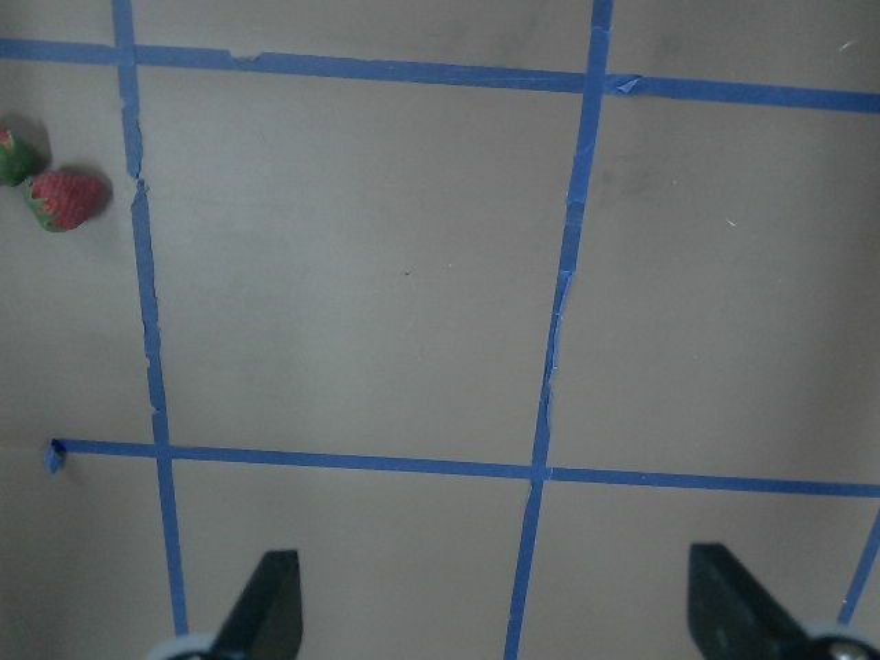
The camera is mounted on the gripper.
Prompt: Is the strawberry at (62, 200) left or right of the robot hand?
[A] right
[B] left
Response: B

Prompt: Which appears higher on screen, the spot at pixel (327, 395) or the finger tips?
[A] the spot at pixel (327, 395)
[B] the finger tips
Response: A

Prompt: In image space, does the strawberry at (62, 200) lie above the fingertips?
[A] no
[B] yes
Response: B

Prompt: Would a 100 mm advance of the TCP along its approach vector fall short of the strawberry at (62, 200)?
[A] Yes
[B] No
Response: A

